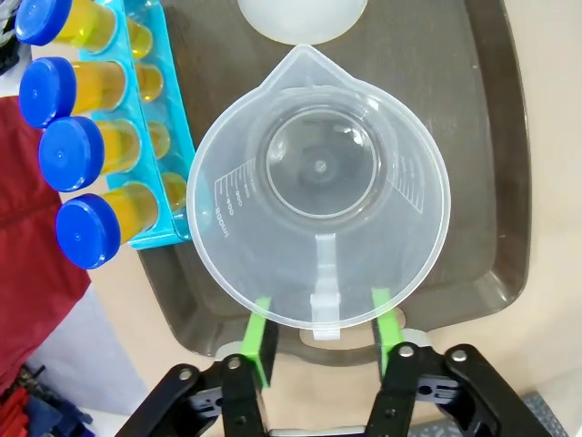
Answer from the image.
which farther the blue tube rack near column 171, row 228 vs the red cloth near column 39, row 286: The red cloth
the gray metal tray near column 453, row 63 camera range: 7.4 inches
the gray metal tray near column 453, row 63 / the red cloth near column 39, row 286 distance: 18.8 inches
